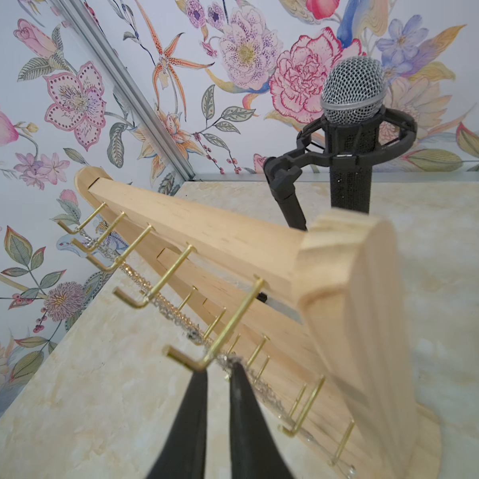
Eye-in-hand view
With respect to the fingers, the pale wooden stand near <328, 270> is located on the right.
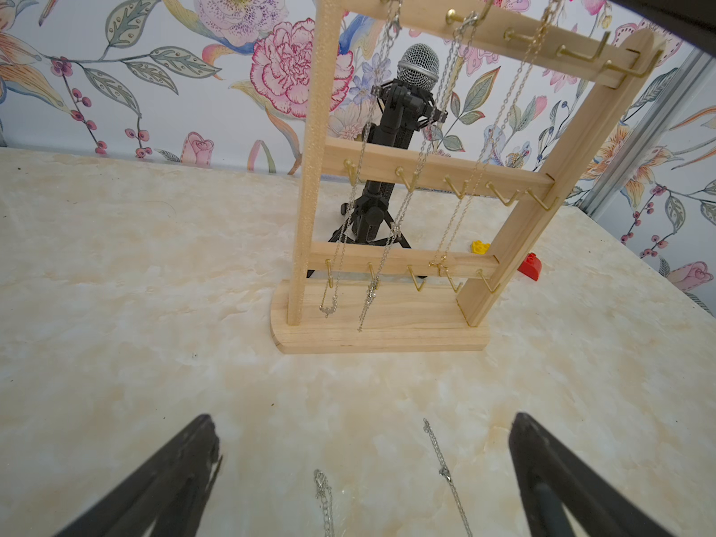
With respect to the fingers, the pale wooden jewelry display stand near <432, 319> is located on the right.
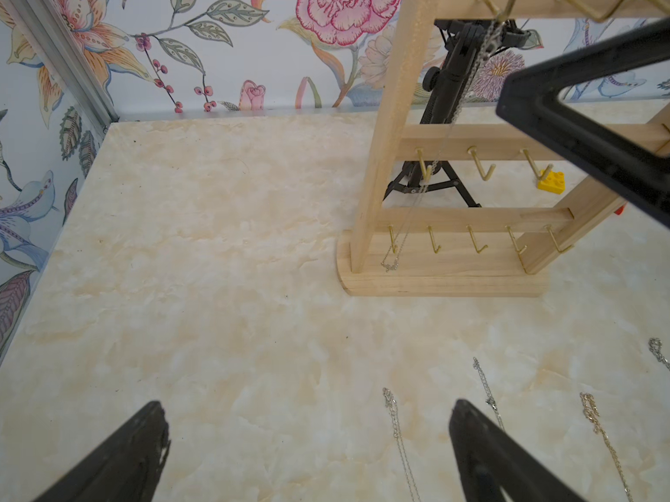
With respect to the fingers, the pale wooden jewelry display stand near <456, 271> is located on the right.
